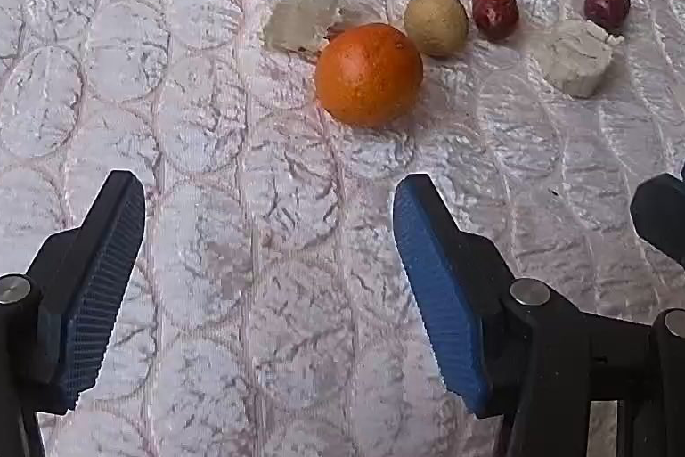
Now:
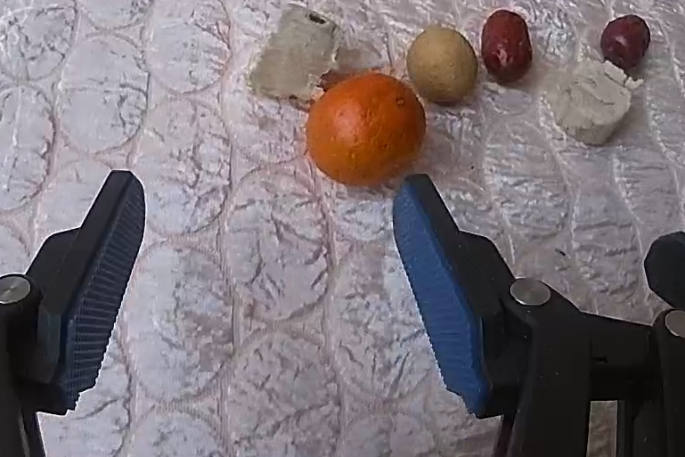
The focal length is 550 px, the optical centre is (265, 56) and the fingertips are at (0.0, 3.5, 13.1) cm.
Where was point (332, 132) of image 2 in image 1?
[339, 72]
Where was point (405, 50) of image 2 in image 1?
[402, 11]
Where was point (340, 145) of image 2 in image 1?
[347, 85]
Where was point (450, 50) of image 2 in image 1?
[443, 8]
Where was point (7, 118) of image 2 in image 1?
[37, 75]
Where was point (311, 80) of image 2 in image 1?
[318, 32]
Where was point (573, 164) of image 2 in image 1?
[561, 114]
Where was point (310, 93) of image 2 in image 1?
[317, 45]
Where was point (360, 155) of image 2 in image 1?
[365, 93]
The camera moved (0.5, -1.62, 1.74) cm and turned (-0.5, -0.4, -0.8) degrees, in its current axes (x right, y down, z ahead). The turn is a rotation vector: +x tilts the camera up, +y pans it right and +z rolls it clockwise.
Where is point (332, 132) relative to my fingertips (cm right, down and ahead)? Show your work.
In image 1: (339, 72)
Lens distortion: small
With the camera's turn undone = (339, 72) rotated by (0.5, 0.4, 0.8) degrees = (343, 68)
Shift in y = 68 - 132 = -64 px
Pixels from centre = 68 - 56 = 12 px
Depth = (focal length * move down - pixels from centre * move ahead) / shift = (550 * (-1.62) - 12 * 1.74) / (-64) = (-891 - 20.88) / (-64) = -911.88 / (-64) = 14.2 cm
Right of the camera = (x - centre x) * depth / focal length = (332 - 265) * 14.2 / 550 = 1.7 cm
Down from the camera = (y - centre y) * depth / focal length = (132 - 56) * 14.2 / 550 = 2.0 cm
From the fingertips = (right, down, depth) - fingertips = (1.7, 2.0, 14.2) - (0.0, 3.5, 13.1) = (1.7, -1.5, 1.1) cm
Is that point where the fingertips would close? maybe
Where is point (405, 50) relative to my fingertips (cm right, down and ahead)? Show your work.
In image 1: (402, 11)
Lens distortion: small
With the camera's turn undone = (402, 11) rotated by (0.5, 0.4, 0.8) degrees = (407, 8)
Shift in y = 8 - 50 = -42 px
Pixels from centre = 8 - 56 = -48 px
Depth = (focal length * move down - pixels from centre * move ahead) / shift = (550 * (-1.62) - (-48) * 1.74) / (-42) = (-891 - (-83.52)) / (-42) = -807.48 / (-42) = 19.2 cm
Right of the camera = (x - centre x) * depth / focal length = (405 - 265) * 19.2 / 550 = 4.9 cm
Down from the camera = (y - centre y) * depth / focal length = (50 - 56) * 19.2 / 550 = -0.2 cm
From the fingertips = (right, down, depth) - fingertips = (4.9, -0.2, 19.2) - (0.0, 3.5, 13.1) = (4.9, -3.7, 6.1) cm
Is that point where the fingertips would close? no
